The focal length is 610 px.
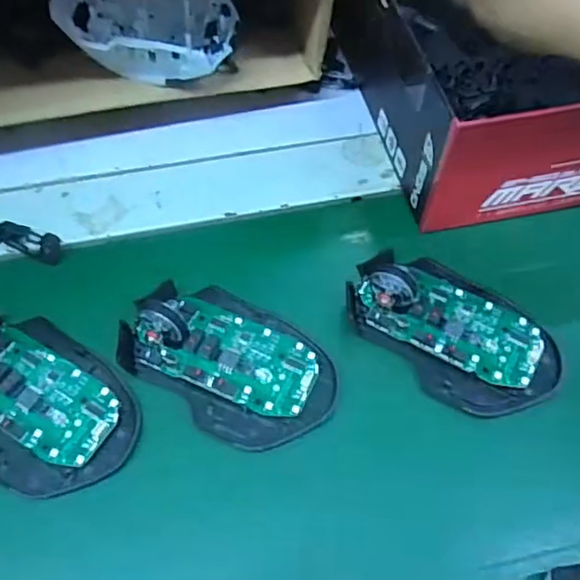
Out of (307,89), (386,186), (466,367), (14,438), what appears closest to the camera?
(14,438)

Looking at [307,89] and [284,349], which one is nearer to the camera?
[284,349]

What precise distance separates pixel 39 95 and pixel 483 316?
0.32m

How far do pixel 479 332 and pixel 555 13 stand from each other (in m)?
0.16

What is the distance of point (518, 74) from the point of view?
443 millimetres

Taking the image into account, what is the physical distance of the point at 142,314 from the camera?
32.0 cm

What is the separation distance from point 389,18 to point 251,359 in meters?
0.30

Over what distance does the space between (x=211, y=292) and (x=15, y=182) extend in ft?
0.52

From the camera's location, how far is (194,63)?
1.219ft

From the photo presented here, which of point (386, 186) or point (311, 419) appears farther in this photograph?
point (386, 186)

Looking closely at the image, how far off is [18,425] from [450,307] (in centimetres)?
23.4

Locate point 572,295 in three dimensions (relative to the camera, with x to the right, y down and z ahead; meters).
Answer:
(0.173, 0.004, 0.378)

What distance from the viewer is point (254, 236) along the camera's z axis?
476 mm

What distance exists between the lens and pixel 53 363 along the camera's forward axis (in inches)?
12.62

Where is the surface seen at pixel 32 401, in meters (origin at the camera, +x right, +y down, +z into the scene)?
(-0.130, 0.056, 0.306)

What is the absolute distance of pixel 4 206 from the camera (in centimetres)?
38.6

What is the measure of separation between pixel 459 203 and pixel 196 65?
7.09 inches

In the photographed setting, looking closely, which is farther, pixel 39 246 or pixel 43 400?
pixel 39 246

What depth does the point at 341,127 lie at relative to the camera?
16.85 inches

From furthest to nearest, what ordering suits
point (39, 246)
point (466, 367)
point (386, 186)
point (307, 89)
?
1. point (307, 89)
2. point (386, 186)
3. point (39, 246)
4. point (466, 367)

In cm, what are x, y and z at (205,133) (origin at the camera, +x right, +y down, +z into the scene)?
(-5.9, -10.9, 42.3)

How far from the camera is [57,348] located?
0.33 meters

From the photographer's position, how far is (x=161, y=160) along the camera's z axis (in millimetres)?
410
